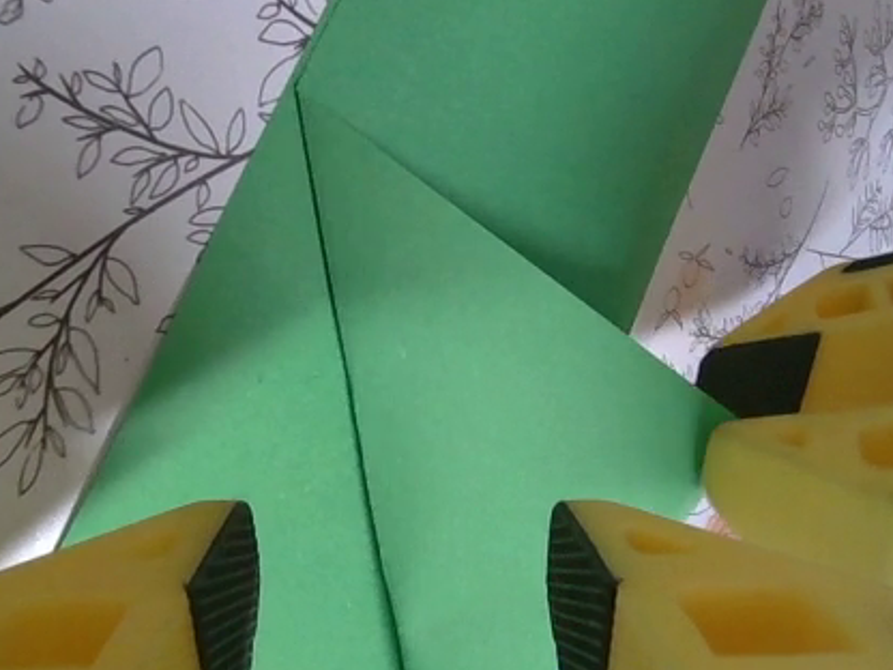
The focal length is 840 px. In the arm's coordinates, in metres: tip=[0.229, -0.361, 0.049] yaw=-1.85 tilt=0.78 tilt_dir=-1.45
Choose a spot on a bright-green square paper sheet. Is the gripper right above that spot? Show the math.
Bright-green square paper sheet: at (402, 366)
Spot straight below the gripper: (245, 449)
Offset right in the image ≈ 0.028 m
Offset up in the image ≈ 0.007 m
Image right, in the arm's axes = (cos(yaw), sin(yaw)) = (cos(-1.85), sin(-1.85)) = (-0.276, -0.961)
Image up, in the arm's axes = (-sin(yaw), cos(yaw)) = (0.961, -0.276)
Move = offset right × image right + offset up × image up = 0.028 × (-0.276, -0.961) + 0.007 × (0.961, -0.276) = (-0.001, -0.029) m
New position = tip + move = (0.229, -0.361) + (-0.001, -0.029) = (0.228, -0.390) m
Length of the move = √((-0.001)² + (-0.029)²) = 0.029 m
Lined up (within 0.02 m)? 0.029 ≥ 0.02, so no
